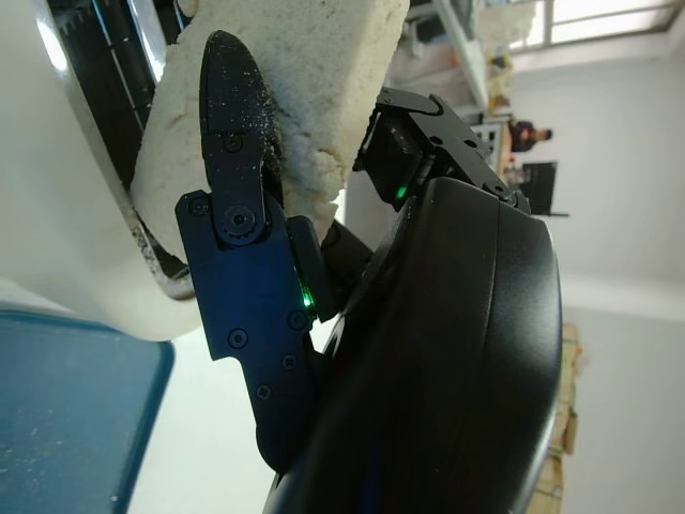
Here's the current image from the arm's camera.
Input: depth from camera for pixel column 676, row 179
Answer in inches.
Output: 98.4 inches.
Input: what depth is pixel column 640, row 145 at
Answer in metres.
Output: About 2.672 metres from the camera.
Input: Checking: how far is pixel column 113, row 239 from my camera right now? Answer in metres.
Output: 0.130 metres or so.
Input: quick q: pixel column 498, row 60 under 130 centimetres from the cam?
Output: no
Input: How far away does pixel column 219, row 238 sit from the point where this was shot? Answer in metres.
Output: Pixel column 219, row 238 sits about 0.074 metres away.
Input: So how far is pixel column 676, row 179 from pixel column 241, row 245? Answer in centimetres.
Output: Best guess: 375.7 centimetres.
